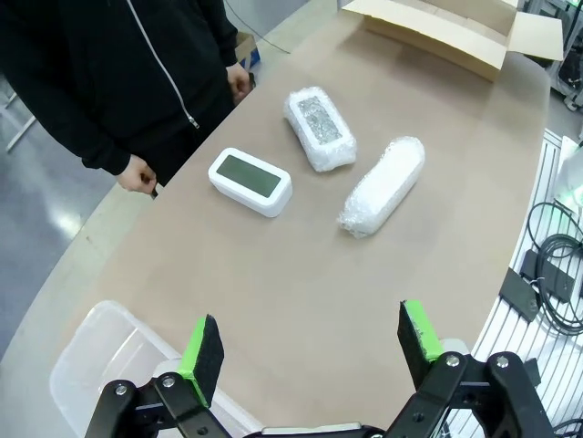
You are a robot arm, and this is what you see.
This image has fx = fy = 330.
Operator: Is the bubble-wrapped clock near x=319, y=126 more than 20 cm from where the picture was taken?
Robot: yes
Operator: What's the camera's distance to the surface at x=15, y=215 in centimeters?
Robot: roughly 175.7 cm
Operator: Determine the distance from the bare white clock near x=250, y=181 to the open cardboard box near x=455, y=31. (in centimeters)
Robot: roughly 51.0 cm
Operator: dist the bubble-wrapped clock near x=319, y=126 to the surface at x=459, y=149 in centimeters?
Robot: roughly 26.9 cm
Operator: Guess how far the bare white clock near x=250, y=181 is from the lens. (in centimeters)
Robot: roughly 52.2 cm
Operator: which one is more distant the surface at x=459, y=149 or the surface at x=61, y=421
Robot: the surface at x=61, y=421
